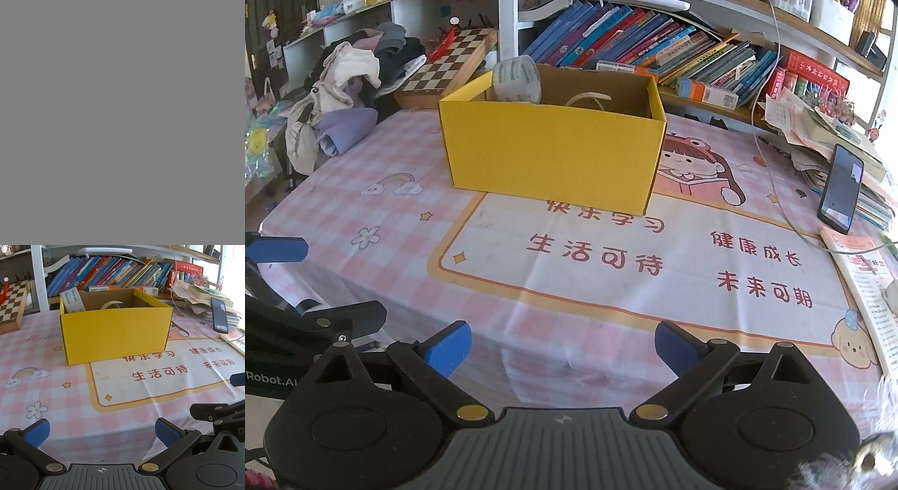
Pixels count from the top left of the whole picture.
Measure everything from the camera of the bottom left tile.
the light curved strap @ column 111, row 305 or the spot at pixel column 143, row 275 nearer to camera
the light curved strap @ column 111, row 305
the spot at pixel column 196, row 479 or the yellow cardboard box @ column 115, row 334 nearer to camera
the spot at pixel column 196, row 479
the pale printed packet @ column 73, row 300 or the spot at pixel column 187, row 395 nearer to camera
the spot at pixel column 187, row 395
